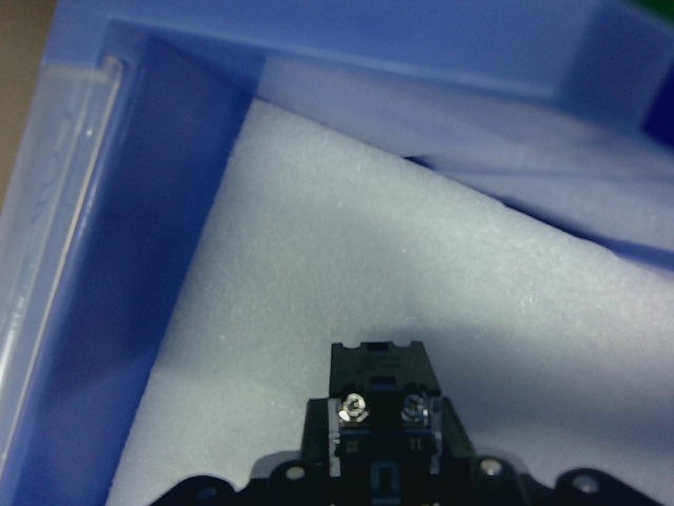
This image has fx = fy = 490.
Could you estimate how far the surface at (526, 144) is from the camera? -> around 8.5 cm
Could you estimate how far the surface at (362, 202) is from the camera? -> around 17.0 cm
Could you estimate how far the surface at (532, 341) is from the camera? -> around 18.4 cm
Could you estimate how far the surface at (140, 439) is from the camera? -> around 18.2 cm
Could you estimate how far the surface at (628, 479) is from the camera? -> around 19.7 cm
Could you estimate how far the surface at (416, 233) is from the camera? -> around 17.3 cm
